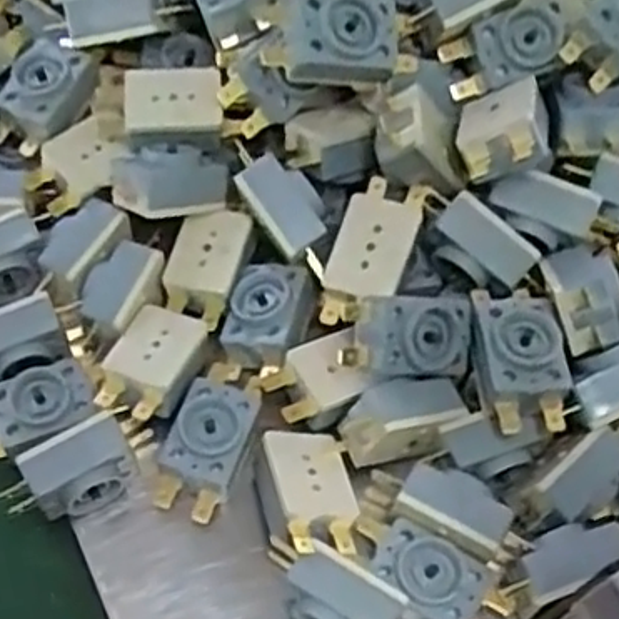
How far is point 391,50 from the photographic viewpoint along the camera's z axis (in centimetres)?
36.5

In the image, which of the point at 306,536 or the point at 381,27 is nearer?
the point at 306,536

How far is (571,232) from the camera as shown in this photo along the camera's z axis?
0.366 m

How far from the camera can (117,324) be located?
34.3cm

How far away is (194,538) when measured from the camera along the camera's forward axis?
32.8 centimetres

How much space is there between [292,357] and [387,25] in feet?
0.403

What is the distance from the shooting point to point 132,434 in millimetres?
334

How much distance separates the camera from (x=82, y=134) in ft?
1.252

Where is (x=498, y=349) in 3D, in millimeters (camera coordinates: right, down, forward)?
(64, 15, 335)

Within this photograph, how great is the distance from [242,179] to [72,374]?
0.312 ft

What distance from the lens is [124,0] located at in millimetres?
385

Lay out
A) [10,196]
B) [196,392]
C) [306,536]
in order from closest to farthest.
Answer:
[306,536] → [196,392] → [10,196]

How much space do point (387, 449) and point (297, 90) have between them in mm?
139

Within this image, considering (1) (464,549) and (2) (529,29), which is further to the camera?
(2) (529,29)

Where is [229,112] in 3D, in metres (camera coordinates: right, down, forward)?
(-0.032, -0.075, 0.380)

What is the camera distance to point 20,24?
0.398m

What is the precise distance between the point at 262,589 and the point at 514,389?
0.108m

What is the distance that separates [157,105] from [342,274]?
98 millimetres

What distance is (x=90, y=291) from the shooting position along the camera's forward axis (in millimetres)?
351

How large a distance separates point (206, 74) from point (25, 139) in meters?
0.075

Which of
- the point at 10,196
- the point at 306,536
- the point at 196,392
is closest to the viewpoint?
the point at 306,536

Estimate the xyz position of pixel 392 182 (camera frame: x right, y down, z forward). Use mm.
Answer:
(30, -45, 366)
